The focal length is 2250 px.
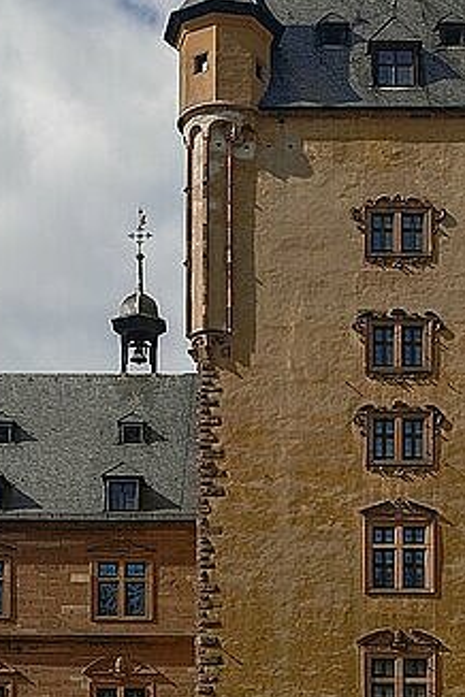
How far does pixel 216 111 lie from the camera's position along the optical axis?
52.6 meters

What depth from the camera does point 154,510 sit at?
187ft

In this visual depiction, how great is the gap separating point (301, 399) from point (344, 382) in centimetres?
107

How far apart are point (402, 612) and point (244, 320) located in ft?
24.9

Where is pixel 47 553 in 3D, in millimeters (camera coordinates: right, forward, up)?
(-4615, 56412, -5122)

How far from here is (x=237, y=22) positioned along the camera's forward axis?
52942mm

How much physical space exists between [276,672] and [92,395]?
12528 millimetres

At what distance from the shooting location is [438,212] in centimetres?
5242

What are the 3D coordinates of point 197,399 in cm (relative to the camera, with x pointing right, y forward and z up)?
(-88, 5637, -128)

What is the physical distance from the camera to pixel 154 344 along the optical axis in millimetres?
65093

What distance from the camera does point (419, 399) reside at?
5156 cm

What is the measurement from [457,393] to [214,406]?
559 centimetres

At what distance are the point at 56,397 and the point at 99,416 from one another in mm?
1373

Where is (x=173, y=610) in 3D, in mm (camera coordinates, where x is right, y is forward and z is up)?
(-1455, 55918, -6508)

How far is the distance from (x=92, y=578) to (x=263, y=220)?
10.3 meters

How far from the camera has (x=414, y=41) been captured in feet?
177

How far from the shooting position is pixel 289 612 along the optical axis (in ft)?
167

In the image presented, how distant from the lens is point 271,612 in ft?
167
